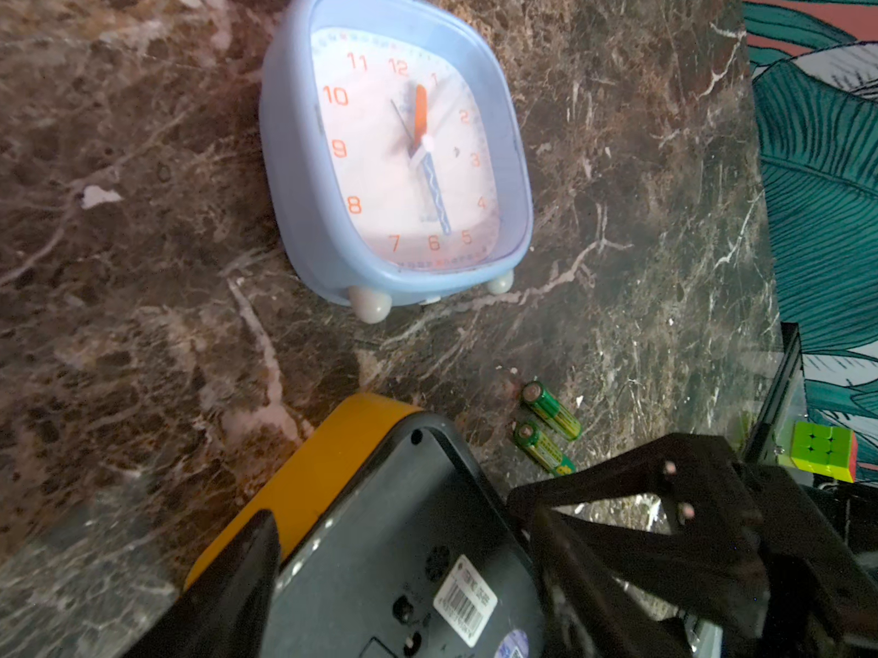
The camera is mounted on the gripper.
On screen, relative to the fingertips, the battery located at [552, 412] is higher.
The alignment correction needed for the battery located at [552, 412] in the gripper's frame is 8.5 cm right and 5.0 cm down.
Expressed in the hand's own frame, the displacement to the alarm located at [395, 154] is 0.2 cm left, 7.9 cm up and 6.9 cm forward.
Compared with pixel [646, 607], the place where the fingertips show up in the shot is higher.
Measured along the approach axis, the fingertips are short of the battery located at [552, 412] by 10.2 cm.
